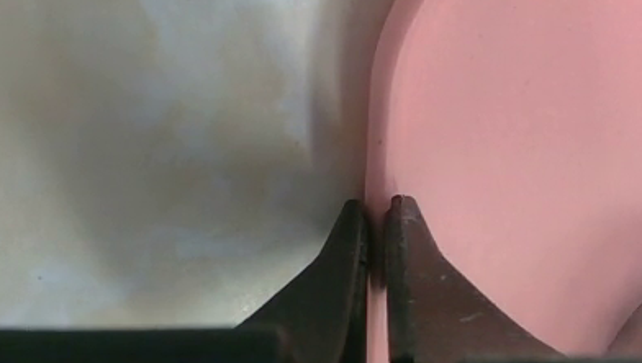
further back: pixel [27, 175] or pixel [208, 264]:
Pixel [208, 264].
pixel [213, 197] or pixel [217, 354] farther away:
Pixel [213, 197].
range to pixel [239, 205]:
0.138 meters.
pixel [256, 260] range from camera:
0.147 meters.
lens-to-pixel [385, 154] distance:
0.139 meters.
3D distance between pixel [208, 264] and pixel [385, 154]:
0.040 meters.
